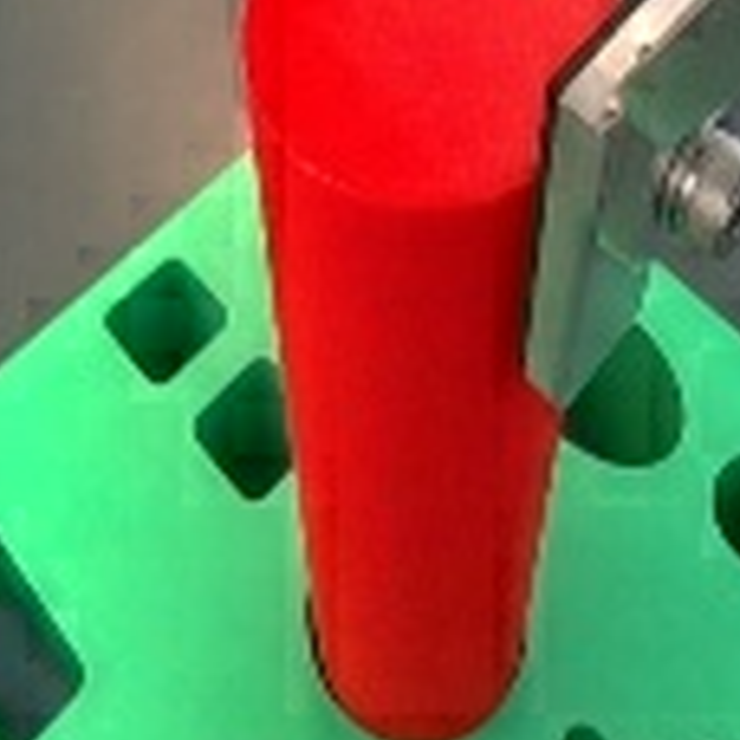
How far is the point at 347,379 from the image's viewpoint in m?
0.143

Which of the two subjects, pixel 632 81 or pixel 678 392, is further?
pixel 678 392

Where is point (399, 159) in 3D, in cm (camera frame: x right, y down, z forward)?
(0.3, -1.9, 12.2)

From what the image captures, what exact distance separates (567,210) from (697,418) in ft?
0.532

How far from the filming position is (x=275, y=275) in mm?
147

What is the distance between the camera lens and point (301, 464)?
0.566 ft

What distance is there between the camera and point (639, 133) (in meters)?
0.112

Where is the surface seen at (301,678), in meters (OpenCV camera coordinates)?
(-0.016, 0.054, 0.234)

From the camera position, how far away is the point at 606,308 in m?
0.131

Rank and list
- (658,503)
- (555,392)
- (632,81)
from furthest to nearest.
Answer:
(658,503)
(555,392)
(632,81)

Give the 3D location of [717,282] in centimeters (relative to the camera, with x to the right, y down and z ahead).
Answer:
(12.1, -2.3, 35.2)

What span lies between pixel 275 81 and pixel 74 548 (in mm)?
148

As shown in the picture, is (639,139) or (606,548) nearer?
(639,139)

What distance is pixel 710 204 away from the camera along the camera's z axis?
11.3cm

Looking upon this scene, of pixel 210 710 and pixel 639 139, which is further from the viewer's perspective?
pixel 210 710

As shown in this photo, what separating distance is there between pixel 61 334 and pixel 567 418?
0.154 meters

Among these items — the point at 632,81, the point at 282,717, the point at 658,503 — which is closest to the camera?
the point at 632,81

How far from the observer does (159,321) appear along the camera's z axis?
30.0cm

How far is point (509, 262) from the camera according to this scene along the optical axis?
0.419ft

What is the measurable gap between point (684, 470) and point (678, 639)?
3.7 cm

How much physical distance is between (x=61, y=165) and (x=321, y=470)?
0.791 feet

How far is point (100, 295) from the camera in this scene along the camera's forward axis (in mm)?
286

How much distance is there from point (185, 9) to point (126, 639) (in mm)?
234
